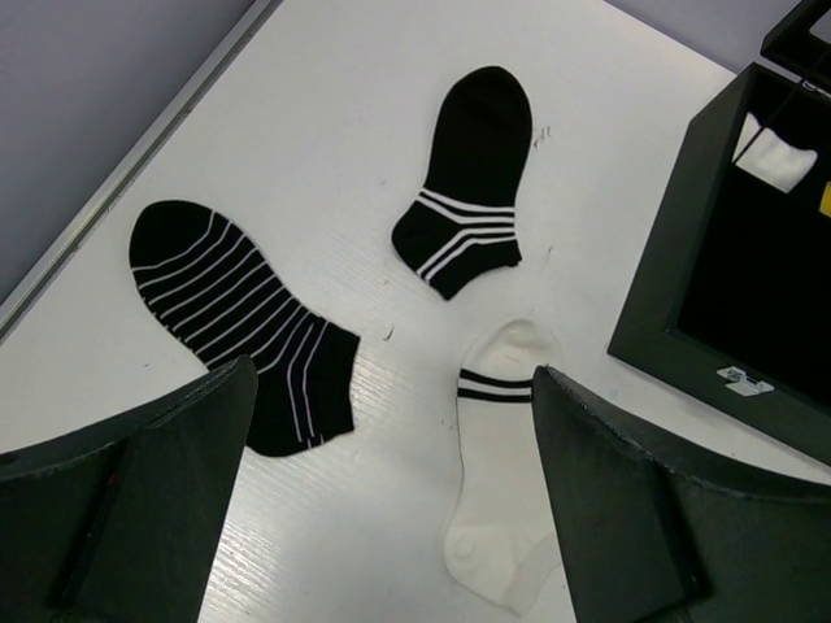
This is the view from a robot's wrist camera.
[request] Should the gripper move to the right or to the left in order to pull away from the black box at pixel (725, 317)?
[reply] Left.
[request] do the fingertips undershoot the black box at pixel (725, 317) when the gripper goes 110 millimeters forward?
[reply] Yes.
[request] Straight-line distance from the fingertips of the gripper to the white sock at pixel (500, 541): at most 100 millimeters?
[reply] No.
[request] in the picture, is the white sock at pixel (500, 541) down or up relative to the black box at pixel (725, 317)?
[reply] Down.
